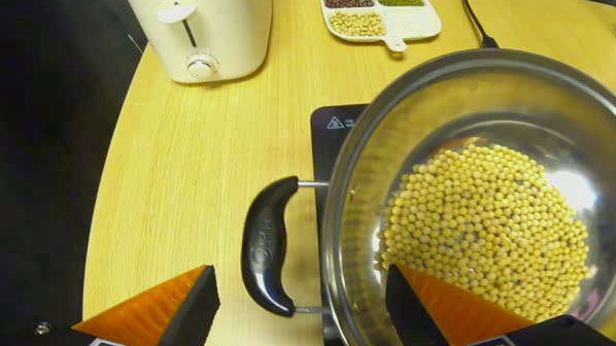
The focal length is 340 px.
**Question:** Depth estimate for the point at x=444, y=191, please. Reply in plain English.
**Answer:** From where the picture was taken, the point at x=444, y=191 is about 23.1cm away.

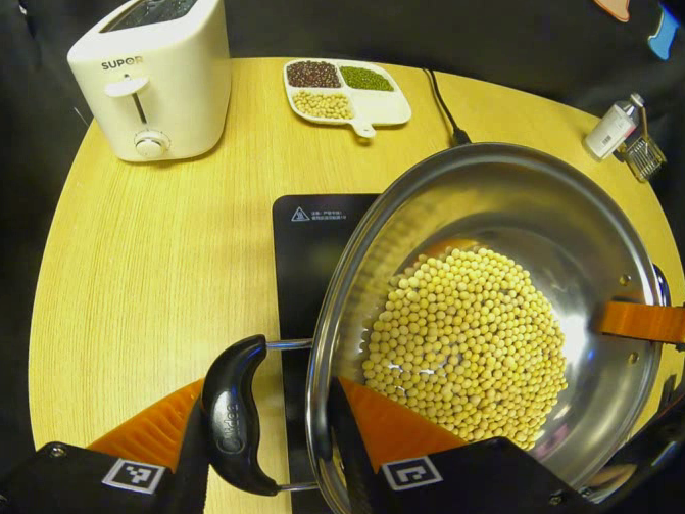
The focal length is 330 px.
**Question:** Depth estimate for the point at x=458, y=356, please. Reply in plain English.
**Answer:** From where the picture was taken, the point at x=458, y=356 is about 19.6cm away.

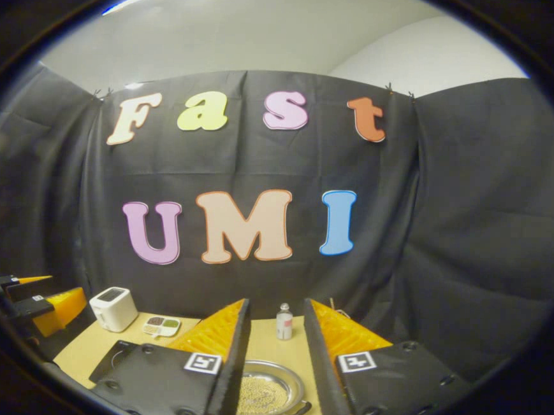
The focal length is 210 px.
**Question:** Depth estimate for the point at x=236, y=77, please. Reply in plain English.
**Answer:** From where the picture was taken, the point at x=236, y=77 is about 76.0cm away.

